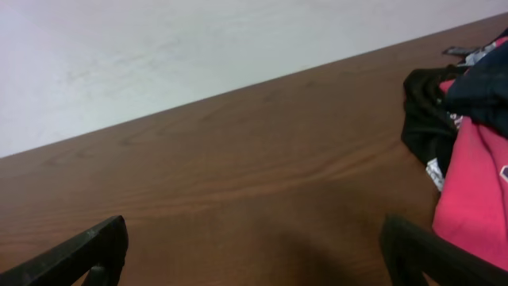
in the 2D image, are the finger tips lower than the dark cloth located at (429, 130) yes
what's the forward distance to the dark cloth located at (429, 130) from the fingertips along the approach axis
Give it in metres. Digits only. 0.232
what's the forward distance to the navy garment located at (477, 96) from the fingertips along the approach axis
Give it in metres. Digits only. 0.216
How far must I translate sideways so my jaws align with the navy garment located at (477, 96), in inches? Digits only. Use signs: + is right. 10.1
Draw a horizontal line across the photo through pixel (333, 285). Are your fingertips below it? no
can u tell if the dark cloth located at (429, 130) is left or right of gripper right
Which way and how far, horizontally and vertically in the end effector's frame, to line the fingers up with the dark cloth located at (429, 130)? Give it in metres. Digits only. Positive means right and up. [0.225, -0.051]
